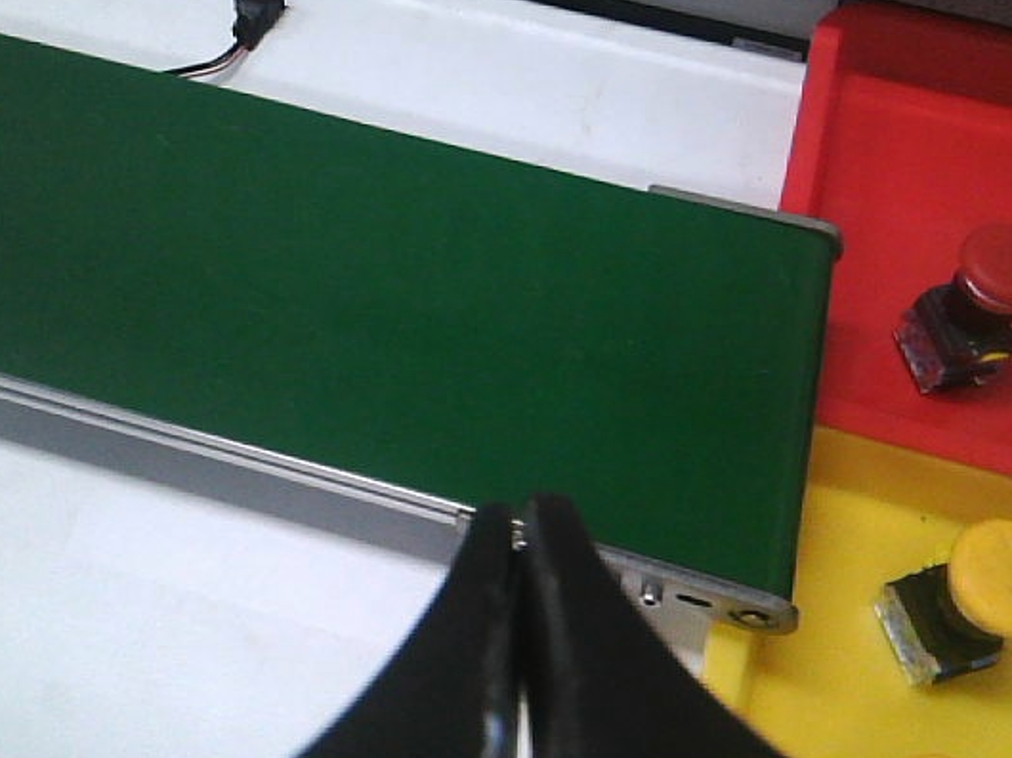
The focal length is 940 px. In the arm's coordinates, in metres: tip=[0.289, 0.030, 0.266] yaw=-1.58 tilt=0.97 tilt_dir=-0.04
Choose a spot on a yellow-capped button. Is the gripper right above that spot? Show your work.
Yellow-capped button: pixel (1009, 579)
Going straight down, the gripper lands: below the picture
Gap right in the picture ~ 0.155 m
Gap up in the picture ~ 0.060 m
Picture right, in the arm's axes = (cos(yaw), sin(yaw)) = (cos(-1.58), sin(-1.58)) = (-0.009, -1.000)
Picture up, in the arm's axes = (-sin(yaw), cos(yaw)) = (1.000, -0.009)
Move = gap right * picture right + gap up * picture up = 0.155 * (-0.009, -1.000) + 0.060 * (1.000, -0.009) = (0.059, -0.156) m
Target = tip + move = (0.289, 0.030) + (0.059, -0.156) = (0.348, -0.126) m
Length of the move = sqrt(0.059**2 + (-0.156)**2) = 0.167 m
Lined up (within 0.02 m)? 0.167 >= 0.02, so no
